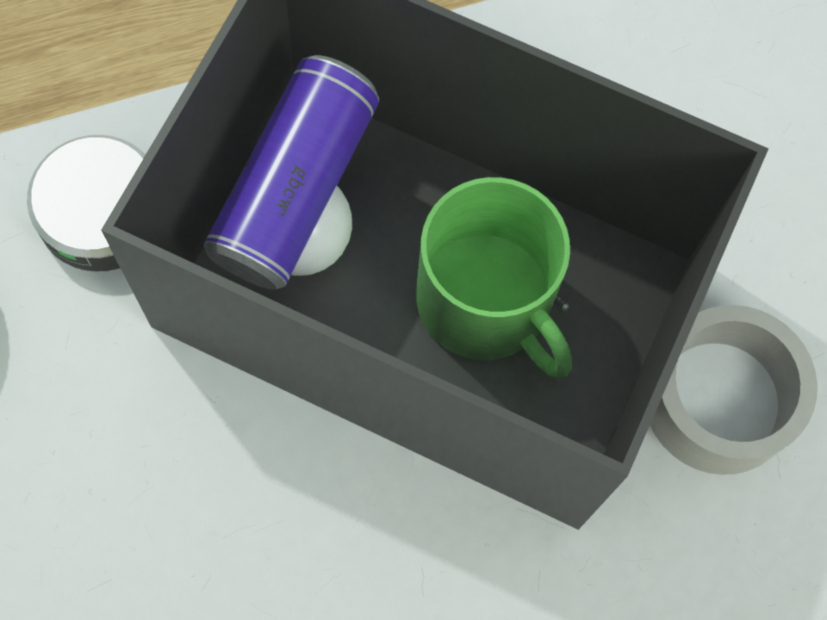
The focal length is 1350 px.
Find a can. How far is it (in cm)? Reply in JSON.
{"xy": [292, 172], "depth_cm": 77.3}
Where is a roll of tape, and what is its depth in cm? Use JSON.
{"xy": [784, 375], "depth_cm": 84.7}
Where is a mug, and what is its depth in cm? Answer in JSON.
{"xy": [494, 270], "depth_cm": 87.5}
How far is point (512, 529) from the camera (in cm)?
83.5
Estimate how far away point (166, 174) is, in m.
0.75
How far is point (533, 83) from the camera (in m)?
0.78
